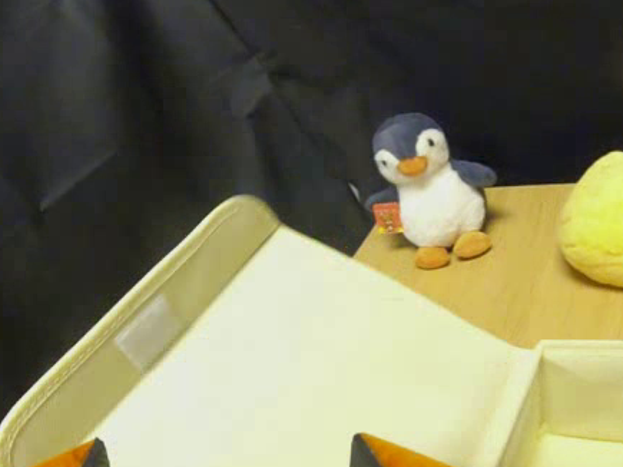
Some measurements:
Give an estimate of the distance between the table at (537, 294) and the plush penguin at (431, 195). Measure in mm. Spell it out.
Two hundred millimetres.
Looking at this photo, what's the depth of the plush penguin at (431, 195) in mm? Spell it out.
Six hundred six millimetres.
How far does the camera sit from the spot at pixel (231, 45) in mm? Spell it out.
Nine hundred thirty-five millimetres.
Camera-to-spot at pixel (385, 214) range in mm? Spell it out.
Seven hundred one millimetres.
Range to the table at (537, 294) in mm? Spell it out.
Five hundred twenty-six millimetres.
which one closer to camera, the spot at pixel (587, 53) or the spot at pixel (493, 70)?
The spot at pixel (587, 53).
